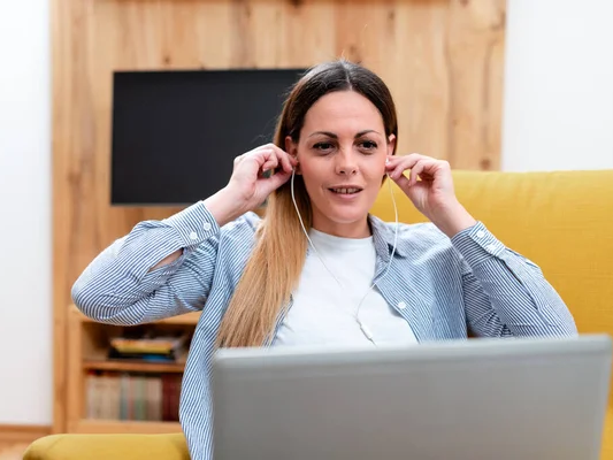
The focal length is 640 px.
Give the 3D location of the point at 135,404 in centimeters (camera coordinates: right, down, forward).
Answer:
(-64, 65, 238)

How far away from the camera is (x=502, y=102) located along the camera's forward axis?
239 cm

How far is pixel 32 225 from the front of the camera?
261cm

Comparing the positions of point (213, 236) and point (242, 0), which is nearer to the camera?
point (213, 236)

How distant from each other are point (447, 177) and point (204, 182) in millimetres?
1291

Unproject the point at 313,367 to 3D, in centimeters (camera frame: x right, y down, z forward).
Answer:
(1, 11, 49)

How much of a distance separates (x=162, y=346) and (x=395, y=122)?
139 centimetres

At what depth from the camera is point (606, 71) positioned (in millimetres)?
2354

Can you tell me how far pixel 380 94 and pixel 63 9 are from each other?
1.75 meters

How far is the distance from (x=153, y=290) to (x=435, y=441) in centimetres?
78

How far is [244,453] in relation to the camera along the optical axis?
1.70 ft

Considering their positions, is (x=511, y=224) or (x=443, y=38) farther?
(x=443, y=38)

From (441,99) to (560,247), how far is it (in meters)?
1.28

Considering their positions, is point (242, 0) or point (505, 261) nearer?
point (505, 261)

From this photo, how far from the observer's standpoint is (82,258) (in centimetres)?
257

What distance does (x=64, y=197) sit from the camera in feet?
8.35

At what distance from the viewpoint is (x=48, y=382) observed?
104 inches

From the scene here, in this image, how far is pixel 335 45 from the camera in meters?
2.44

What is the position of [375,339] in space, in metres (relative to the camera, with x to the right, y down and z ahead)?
(0.13, 0.20, 1.18)

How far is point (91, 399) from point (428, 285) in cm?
163

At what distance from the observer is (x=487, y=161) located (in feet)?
7.90
